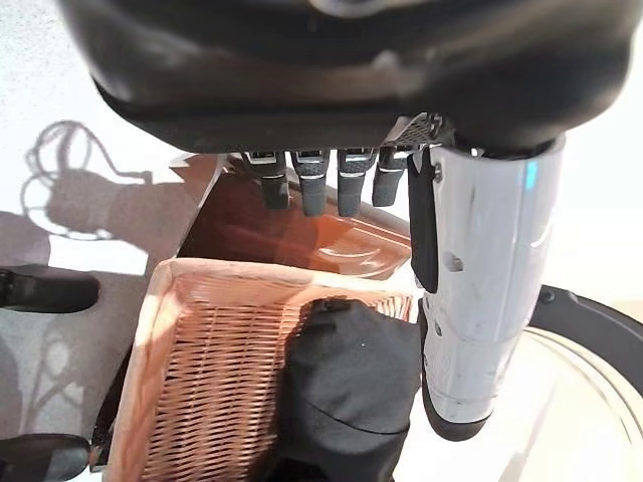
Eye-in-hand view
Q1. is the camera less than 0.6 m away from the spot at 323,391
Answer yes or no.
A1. yes

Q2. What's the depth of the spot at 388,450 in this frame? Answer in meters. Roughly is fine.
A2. Somewhere near 0.25 m.

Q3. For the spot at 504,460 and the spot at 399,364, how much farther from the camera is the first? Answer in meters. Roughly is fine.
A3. 0.11 m.

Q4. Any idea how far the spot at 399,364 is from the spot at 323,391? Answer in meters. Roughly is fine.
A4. Looks like 0.06 m.

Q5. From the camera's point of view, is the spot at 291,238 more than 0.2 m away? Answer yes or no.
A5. yes

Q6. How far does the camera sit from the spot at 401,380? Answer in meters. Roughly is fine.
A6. About 0.26 m from the camera.

